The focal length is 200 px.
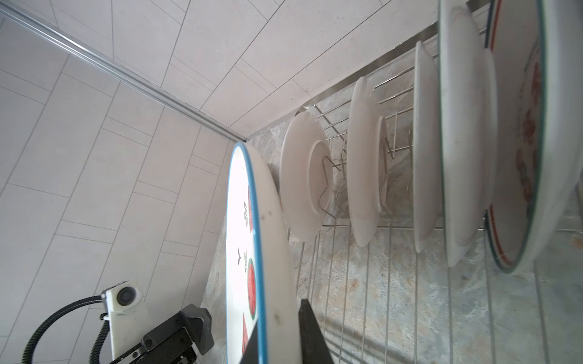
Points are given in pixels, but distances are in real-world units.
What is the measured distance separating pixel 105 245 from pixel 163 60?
21.12 inches

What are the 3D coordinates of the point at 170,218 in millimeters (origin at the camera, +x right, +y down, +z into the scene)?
(-389, 73, 726)

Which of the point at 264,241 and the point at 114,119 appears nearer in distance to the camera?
the point at 264,241

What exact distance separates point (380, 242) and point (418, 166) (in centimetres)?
19.6

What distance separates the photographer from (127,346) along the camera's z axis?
26.6cm

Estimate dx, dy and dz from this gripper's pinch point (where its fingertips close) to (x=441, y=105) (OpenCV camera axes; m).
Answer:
(0.084, -0.095, 0.012)

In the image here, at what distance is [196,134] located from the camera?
79.0 cm

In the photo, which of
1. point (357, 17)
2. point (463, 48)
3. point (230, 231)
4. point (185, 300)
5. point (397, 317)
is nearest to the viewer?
point (463, 48)

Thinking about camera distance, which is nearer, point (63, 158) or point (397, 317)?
point (397, 317)

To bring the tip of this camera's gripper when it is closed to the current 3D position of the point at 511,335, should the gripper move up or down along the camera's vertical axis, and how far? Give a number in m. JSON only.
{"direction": "down", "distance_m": 0.069}

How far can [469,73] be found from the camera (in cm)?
10.7

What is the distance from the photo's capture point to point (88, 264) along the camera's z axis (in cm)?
59.3

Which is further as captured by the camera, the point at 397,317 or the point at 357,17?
the point at 357,17

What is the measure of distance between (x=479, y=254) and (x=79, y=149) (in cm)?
90.3

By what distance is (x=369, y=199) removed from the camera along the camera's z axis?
200mm

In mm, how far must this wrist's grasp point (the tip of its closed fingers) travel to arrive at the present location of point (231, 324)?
144

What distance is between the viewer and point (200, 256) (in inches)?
30.68

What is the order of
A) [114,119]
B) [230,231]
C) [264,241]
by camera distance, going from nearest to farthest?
[264,241]
[230,231]
[114,119]

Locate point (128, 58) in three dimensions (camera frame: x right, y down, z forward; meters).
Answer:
(-0.446, -0.379, 0.601)

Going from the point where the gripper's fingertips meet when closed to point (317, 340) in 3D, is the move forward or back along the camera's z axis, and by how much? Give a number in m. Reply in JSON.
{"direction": "back", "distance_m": 0.026}

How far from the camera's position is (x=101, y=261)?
0.612 meters

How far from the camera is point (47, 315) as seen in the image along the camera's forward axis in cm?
53.8

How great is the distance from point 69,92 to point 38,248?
16.21 inches

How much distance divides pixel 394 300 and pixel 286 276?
0.273m

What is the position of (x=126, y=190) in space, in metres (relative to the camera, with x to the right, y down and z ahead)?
(-0.495, -0.020, 0.657)

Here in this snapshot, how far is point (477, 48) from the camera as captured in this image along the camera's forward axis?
4.58 inches

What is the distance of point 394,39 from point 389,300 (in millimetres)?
433
